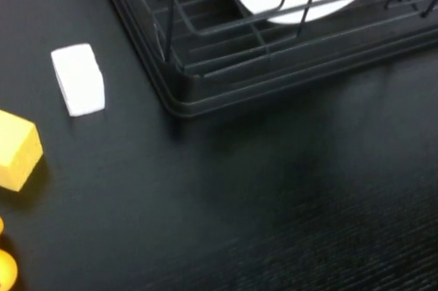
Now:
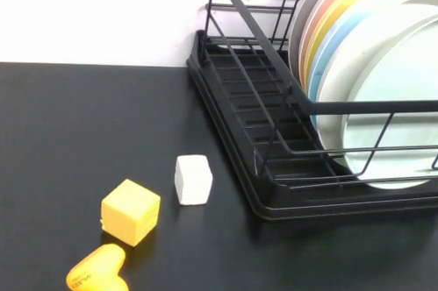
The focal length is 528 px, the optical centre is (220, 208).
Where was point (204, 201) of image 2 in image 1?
[102, 105]
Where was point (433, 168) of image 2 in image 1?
[386, 9]
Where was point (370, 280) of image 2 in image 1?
[315, 178]
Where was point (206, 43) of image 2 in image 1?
out of view
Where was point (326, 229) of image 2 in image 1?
[258, 116]
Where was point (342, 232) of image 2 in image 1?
[279, 117]
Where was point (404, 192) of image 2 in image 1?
[352, 46]
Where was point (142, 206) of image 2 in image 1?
[11, 146]
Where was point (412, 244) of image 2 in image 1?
[362, 116]
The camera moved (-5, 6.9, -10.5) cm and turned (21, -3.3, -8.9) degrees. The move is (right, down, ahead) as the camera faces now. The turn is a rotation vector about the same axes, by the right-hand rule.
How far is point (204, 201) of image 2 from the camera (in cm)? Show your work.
In image 1: (102, 105)
Lens distortion: small
Corrected for the turn = (102, 105) rotated by (-21, 3.3, 8.9) degrees = (137, 286)
Disparity in y = 286 - 201 = 85 px
Pixels from centre = 286 - 208 = 78 px
Depth = (focal length · move down - pixels from centre · move ahead) / disparity = (528 · 6.9 - 78 · (-10.5)) / 85 = (3643.2 - (-819)) / 85 = 4462.2 / 85 = 52.5 cm
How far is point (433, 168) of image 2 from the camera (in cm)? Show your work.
In image 1: (386, 9)
Lens distortion: small
Corrected for the turn = (386, 9) rotated by (-21, 3.3, 8.9) degrees = (423, 237)
Disparity in y = 237 - 168 = 69 px
Pixels from centre = 237 - 208 = 29 px
Depth = (focal length · move down - pixels from centre · move ahead) / disparity = (528 · 6.9 - 29 · (-10.5)) / 69 = (3643.2 - (-304.5)) / 69 = 3947.7 / 69 = 57.2 cm
